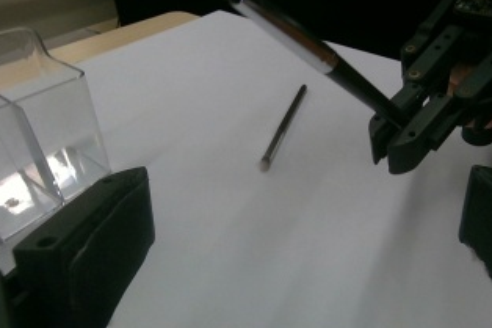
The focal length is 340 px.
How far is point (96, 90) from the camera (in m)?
0.360
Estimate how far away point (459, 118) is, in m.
0.164
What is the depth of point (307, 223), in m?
0.247
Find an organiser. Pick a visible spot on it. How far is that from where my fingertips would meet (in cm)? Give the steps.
Where the fingertips would meet: at (300, 180), depth ≈ 11.4 cm
Organiser: at (22, 154), depth ≈ 20.0 cm
Ahead = object depth - fingertip depth = 20.0 - 11.4 = 8.6 cm
Right of the fingertips ≈ -15.7 cm
Down from the fingertips ≈ -1.0 cm
Straight-line distance = √(ahead² + right² + down²) = √(8.6² + (-15.7)² + (-1.0)²) = 17.9 cm
